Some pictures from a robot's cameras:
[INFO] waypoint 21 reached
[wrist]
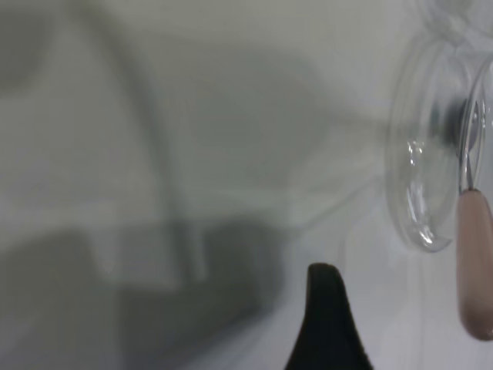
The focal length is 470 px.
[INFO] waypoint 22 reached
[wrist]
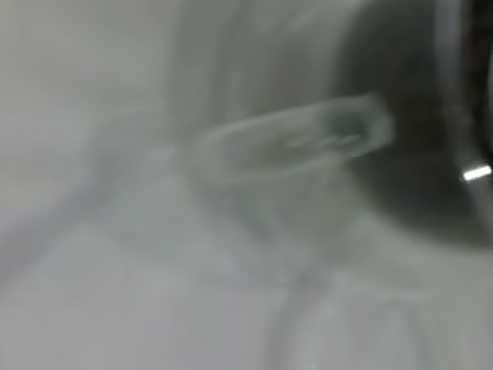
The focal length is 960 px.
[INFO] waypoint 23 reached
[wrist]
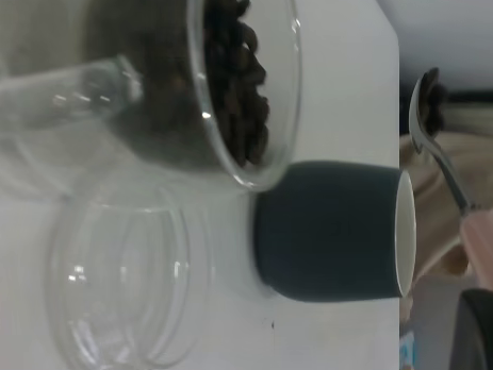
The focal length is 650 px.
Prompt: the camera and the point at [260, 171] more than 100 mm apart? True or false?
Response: true

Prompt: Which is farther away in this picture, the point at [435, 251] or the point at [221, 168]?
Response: point at [435, 251]

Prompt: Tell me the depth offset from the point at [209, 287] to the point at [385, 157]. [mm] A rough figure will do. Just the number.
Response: 491

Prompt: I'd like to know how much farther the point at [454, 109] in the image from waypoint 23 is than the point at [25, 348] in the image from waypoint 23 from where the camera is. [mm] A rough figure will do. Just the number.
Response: 1034

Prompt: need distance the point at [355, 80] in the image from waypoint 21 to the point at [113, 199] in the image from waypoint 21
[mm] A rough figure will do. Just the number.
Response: 96

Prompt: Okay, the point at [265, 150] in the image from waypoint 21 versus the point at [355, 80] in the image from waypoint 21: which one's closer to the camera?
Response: point at [265, 150] in the image from waypoint 21

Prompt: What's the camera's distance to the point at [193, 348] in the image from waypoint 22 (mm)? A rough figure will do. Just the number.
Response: 255

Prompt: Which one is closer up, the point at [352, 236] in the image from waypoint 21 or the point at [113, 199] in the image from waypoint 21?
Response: point at [113, 199] in the image from waypoint 21

